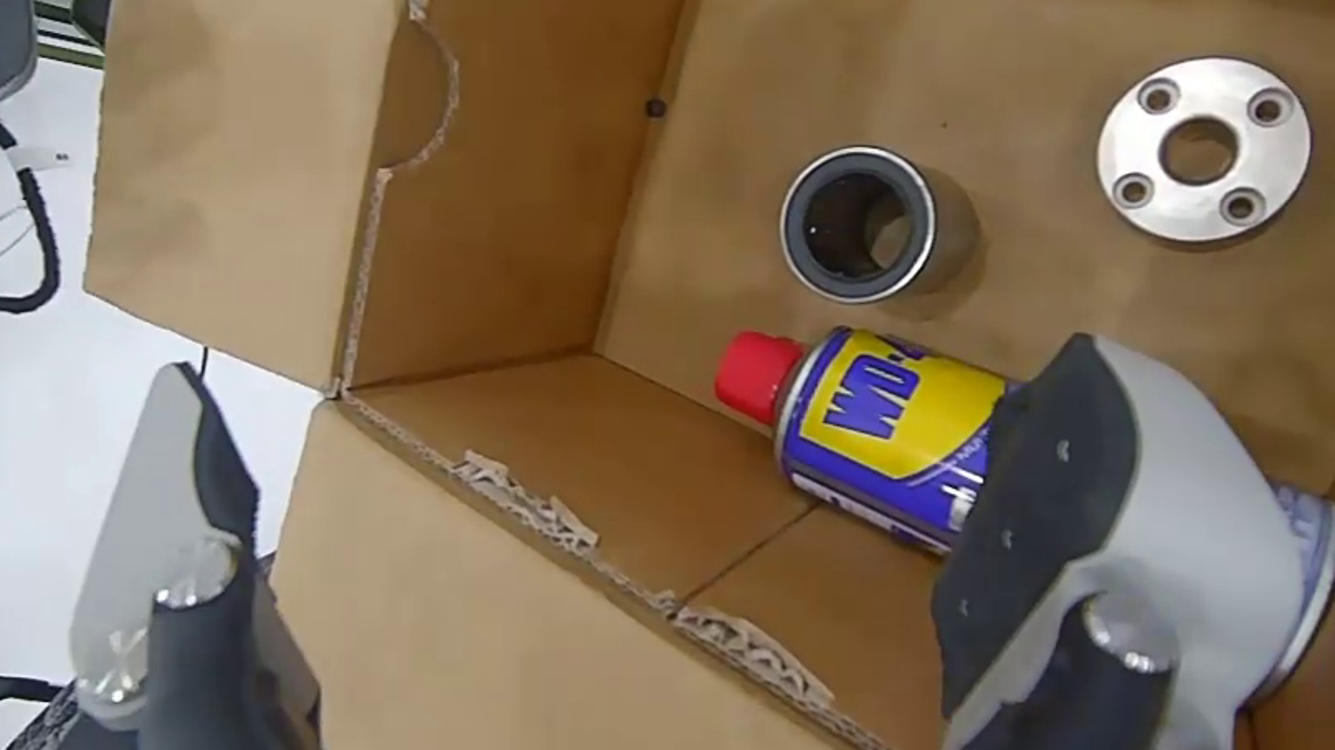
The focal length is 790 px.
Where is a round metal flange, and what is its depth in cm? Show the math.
Position in the image: (1200, 149)
Edge pixels: (1204, 58), (1204, 242)
Apparent size = 242 - 58 = 184 px
True size ≈ 5.7 cm
Distance = focal length * true size / apparent size = 790 * 5.7 / 184 = 24.5 cm
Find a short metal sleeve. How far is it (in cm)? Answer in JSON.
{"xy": [871, 225], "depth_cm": 29.3}
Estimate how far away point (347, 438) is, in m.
0.28
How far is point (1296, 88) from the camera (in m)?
0.24
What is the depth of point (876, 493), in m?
0.27
